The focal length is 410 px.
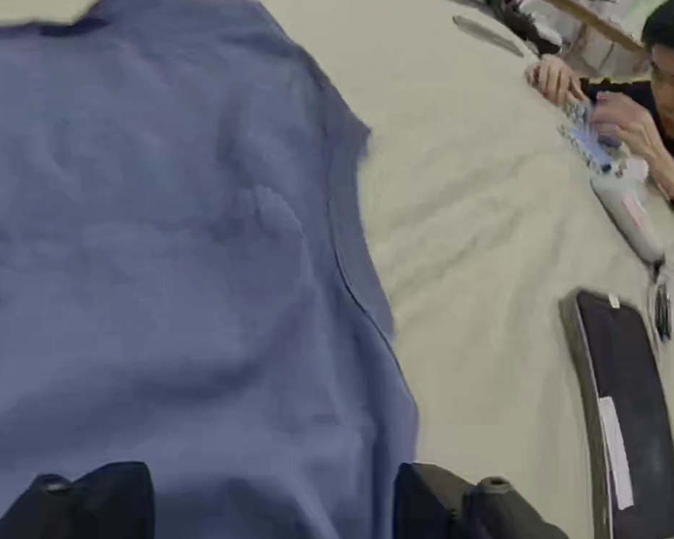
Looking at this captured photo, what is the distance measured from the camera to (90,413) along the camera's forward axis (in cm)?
13.4

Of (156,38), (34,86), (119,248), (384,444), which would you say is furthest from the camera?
(156,38)

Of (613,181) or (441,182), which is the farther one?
(613,181)

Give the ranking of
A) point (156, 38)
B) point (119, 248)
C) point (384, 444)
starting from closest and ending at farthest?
point (384, 444) → point (119, 248) → point (156, 38)

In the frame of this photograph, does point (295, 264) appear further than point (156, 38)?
No

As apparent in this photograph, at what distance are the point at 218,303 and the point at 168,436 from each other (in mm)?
65

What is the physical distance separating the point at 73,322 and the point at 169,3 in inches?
13.77

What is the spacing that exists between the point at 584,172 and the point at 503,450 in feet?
1.175

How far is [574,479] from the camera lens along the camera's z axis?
0.171 metres

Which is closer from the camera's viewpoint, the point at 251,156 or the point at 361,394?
the point at 361,394

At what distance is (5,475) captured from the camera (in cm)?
11.0

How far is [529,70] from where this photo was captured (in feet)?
1.967

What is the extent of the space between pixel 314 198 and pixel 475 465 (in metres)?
0.167

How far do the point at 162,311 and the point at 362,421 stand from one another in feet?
0.326

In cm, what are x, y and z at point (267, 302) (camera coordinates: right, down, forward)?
(-3.2, 1.5, 18.6)

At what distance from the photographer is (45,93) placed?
0.254m

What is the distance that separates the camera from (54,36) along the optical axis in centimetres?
30.9

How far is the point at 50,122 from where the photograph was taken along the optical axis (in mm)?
234

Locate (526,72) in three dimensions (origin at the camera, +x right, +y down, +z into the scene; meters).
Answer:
(0.330, -0.331, 0.614)

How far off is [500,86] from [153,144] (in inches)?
18.31

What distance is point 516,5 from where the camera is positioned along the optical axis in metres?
3.427

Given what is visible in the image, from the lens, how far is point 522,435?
0.180 m

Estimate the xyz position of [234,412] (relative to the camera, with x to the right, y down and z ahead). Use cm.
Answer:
(-3.9, 5.7, 15.2)
